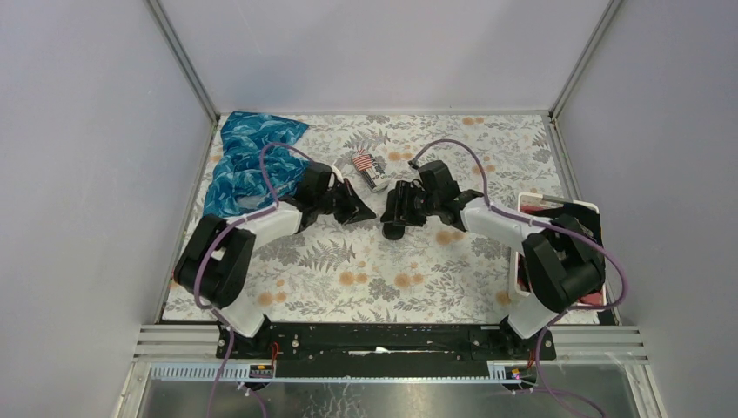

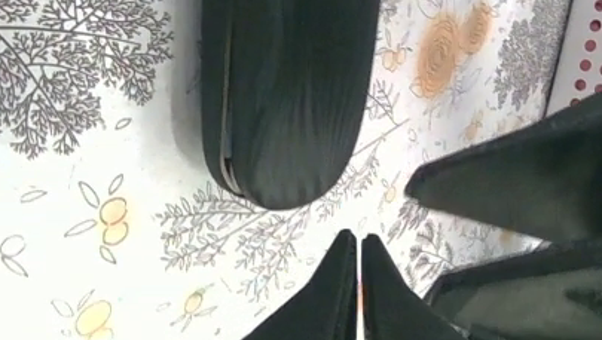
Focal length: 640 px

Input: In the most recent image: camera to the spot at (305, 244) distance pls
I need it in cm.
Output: 29
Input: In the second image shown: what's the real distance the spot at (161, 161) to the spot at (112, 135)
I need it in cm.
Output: 2
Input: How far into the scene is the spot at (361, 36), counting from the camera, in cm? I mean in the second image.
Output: 23
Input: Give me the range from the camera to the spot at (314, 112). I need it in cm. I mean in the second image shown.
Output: 22
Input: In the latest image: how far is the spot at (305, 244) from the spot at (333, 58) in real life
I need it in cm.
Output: 10
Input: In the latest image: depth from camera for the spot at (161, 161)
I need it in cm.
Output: 22
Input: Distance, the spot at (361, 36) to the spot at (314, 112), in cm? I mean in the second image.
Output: 4
